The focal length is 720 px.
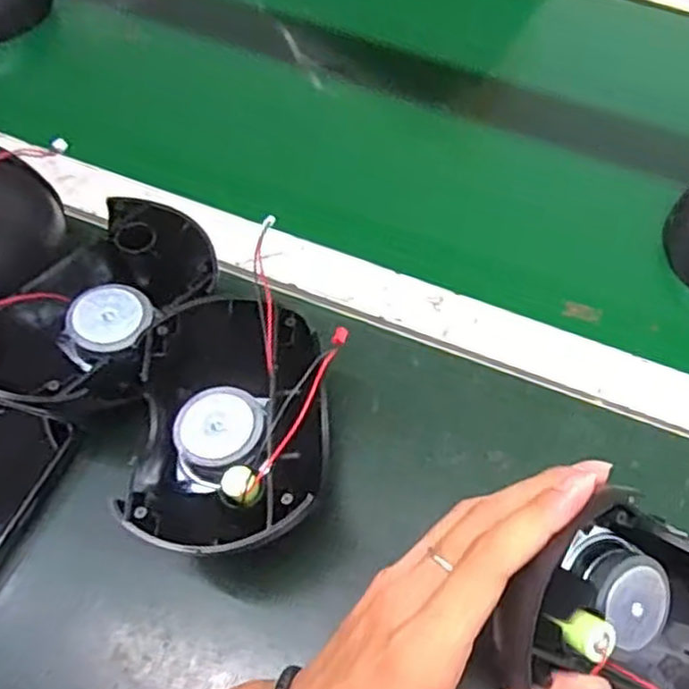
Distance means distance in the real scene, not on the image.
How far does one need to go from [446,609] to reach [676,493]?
20.5cm

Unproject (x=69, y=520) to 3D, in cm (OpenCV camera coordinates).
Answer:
(-13.9, 9.5, 42.0)

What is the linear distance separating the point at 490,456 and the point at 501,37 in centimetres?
62.6

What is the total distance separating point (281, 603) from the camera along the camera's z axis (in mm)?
383

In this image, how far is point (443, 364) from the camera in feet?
1.48

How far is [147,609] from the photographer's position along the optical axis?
1.283ft

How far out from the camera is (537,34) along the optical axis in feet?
2.69

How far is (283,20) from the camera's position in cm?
99.8

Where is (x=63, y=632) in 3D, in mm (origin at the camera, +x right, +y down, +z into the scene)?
(-132, 143, 391)

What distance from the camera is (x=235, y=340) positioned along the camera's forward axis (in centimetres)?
41.4

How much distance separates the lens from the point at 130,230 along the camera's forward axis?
445mm

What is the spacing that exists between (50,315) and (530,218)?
721 mm

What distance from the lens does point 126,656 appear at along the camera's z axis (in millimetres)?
379

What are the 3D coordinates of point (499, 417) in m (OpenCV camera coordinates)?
(0.096, 0.045, 0.421)

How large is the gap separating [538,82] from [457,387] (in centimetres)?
58.6

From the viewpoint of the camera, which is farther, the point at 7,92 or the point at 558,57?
the point at 558,57

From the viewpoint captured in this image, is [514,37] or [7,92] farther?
[514,37]

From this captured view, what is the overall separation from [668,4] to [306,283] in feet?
1.67

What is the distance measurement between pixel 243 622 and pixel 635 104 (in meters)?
0.74

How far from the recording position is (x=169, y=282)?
0.45 m
